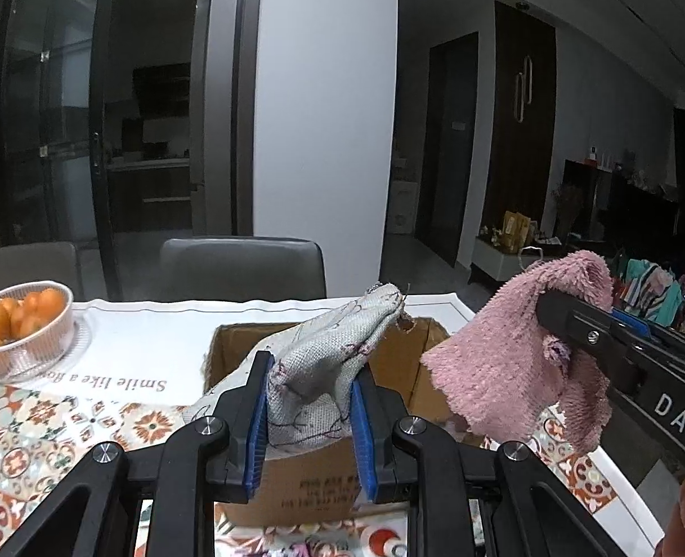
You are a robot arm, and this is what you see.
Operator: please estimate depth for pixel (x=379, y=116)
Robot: 135.1 centimetres.
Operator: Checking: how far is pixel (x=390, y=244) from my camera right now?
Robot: 342.8 centimetres.
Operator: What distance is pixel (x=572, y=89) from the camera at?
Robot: 218.3 centimetres.
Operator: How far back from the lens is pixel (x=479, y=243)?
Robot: 247.6 centimetres.
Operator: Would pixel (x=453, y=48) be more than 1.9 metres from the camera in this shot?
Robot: Yes.
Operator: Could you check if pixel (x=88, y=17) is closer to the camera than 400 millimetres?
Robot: No.
